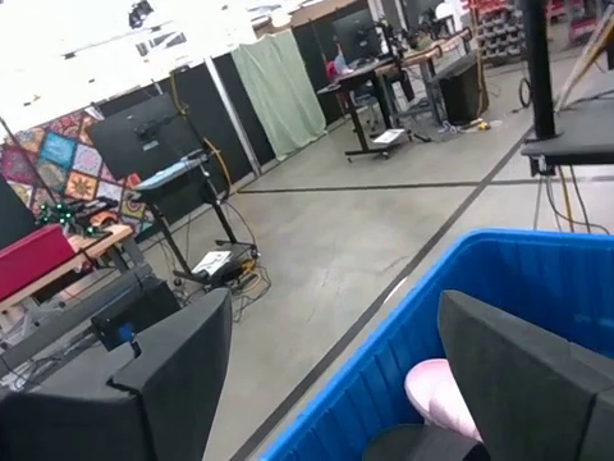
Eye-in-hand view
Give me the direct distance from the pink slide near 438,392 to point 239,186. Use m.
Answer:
5.23 meters
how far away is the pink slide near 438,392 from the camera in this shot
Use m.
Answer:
0.54 meters
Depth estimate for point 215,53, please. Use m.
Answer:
5.30 meters
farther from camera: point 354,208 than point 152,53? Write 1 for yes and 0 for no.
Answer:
0
